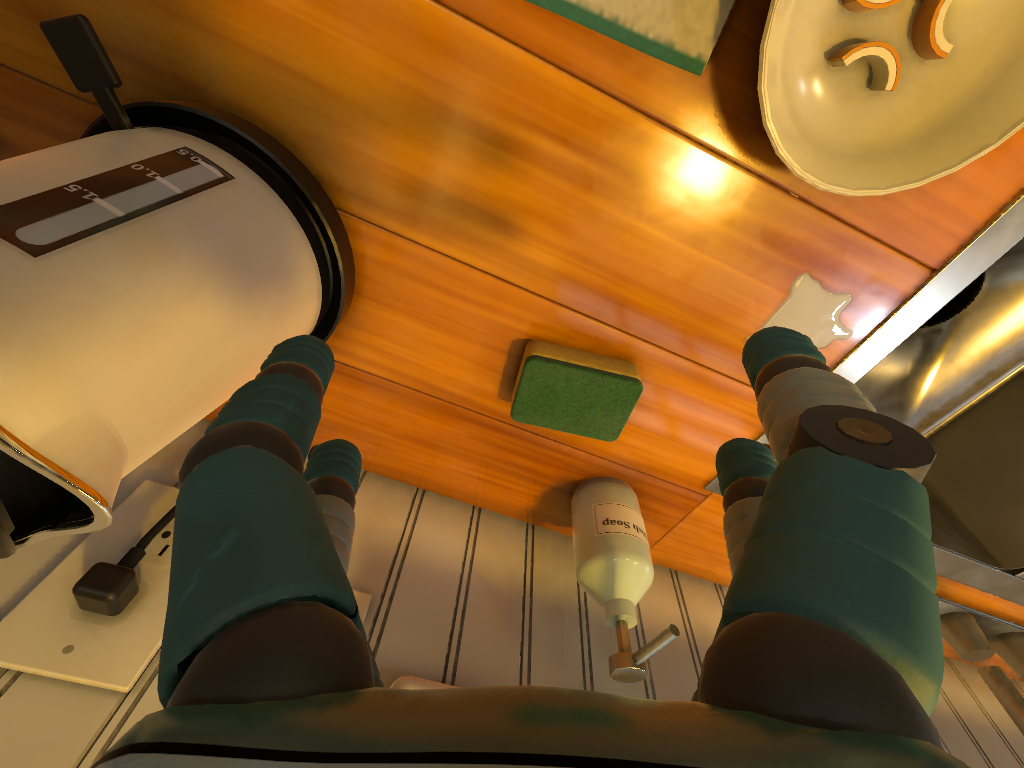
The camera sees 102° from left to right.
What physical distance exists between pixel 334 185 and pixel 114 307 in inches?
6.29

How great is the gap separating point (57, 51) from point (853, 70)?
1.367 feet

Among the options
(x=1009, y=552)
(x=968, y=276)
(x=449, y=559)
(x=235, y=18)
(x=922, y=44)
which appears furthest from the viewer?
(x=1009, y=552)

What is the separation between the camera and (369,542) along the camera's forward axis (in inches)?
15.28

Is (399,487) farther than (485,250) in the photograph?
Yes

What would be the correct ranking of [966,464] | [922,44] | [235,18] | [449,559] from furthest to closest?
[966,464]
[449,559]
[235,18]
[922,44]

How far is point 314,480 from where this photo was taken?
0.391 feet

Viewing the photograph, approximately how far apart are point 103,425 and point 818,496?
221 mm

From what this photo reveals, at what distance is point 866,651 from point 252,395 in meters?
0.10

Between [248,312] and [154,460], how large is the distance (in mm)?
251

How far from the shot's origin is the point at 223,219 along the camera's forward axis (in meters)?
0.22

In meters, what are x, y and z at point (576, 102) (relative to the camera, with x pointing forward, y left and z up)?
(0.244, -0.038, 0.166)

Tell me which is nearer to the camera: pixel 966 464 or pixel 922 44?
pixel 922 44

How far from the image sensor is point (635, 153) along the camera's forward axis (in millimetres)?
257

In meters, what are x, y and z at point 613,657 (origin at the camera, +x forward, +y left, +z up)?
(0.310, -0.076, -0.205)

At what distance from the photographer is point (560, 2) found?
0.715 feet

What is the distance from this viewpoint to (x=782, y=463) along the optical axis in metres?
0.07

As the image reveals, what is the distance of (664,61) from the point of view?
22.9 cm

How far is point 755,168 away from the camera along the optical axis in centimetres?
25.7

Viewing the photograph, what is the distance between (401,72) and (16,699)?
425 millimetres

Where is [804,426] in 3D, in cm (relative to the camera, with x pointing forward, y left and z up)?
(6.9, -4.9, -0.7)

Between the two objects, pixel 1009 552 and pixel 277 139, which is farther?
pixel 1009 552

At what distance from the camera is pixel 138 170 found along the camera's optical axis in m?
0.20
